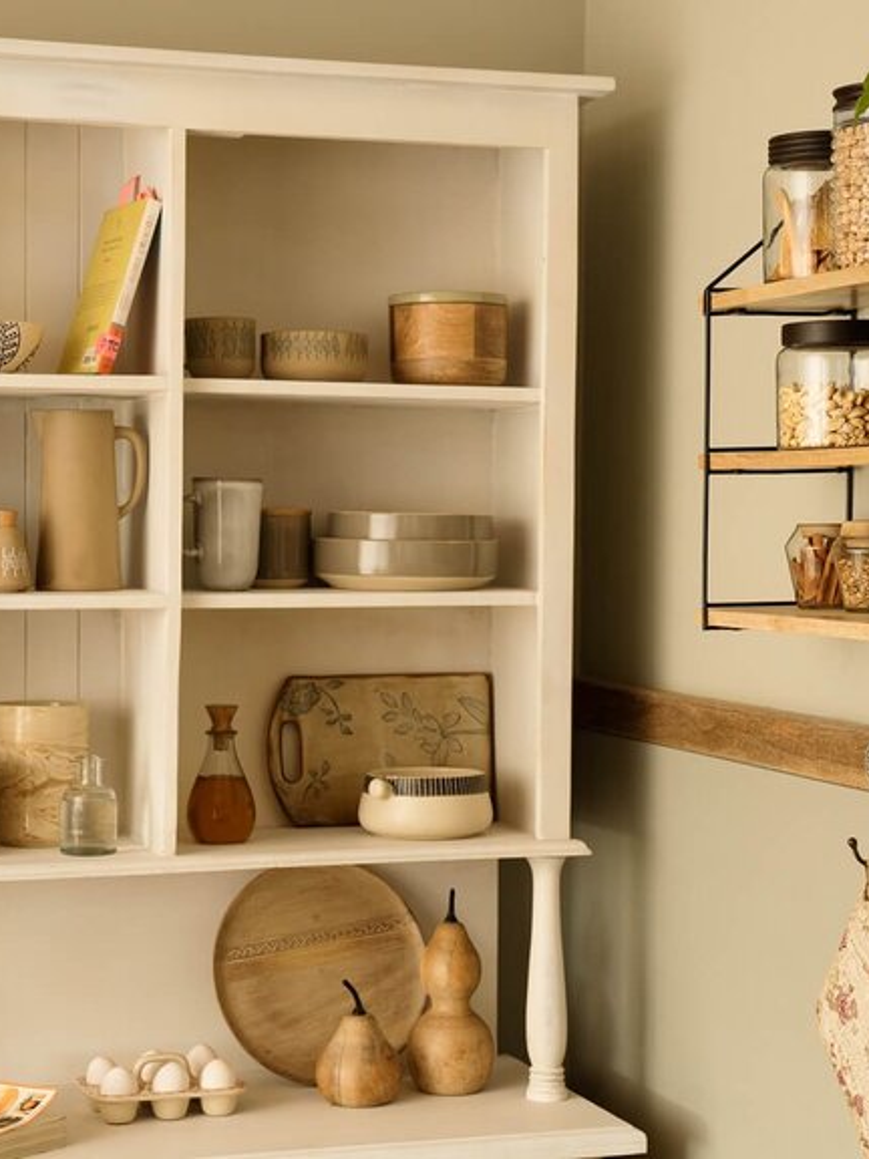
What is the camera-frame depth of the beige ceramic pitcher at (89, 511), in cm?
266.8
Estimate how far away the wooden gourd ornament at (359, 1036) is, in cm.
277.7
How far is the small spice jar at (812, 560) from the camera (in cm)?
221.9
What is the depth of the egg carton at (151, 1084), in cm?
274.0
